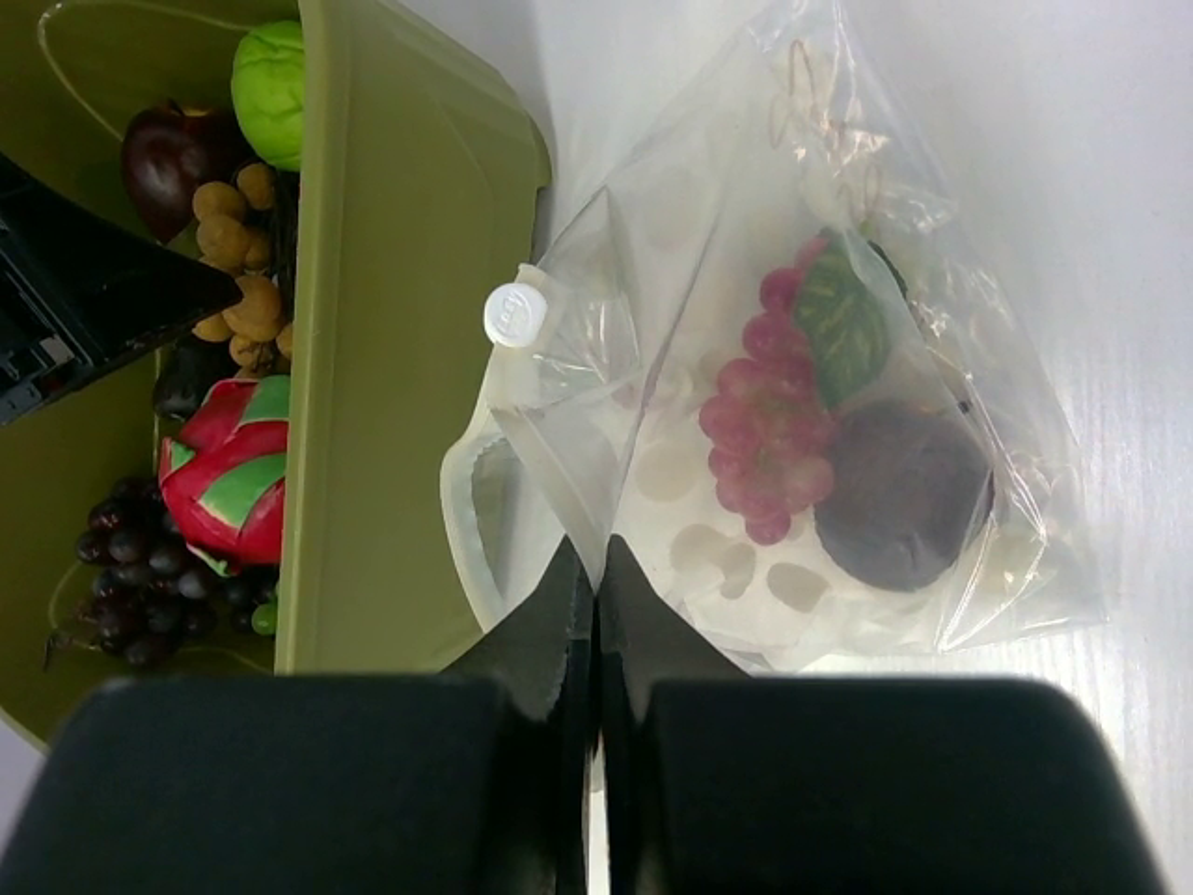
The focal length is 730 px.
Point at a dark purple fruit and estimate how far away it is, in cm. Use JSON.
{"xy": [94, 541], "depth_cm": 40.1}
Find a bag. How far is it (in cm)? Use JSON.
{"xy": [765, 373], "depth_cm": 32.2}
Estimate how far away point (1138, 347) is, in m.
0.26
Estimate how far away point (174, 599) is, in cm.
41.3
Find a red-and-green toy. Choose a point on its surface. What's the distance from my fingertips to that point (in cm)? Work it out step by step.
Where the fingertips would meet: at (595, 550), depth ≈ 14.9 cm
Red-and-green toy: at (220, 474), depth ≈ 33.2 cm
Forward = object depth - fingertip depth = 33.2 - 14.9 = 18.3 cm
Right of the fingertips ≈ -17.4 cm
Down from the fingertips ≈ -1.1 cm
Straight-line distance = √(forward² + right² + down²) = √(18.3² + (-17.4)² + (-1.1)²) = 25.3 cm
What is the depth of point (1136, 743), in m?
0.28
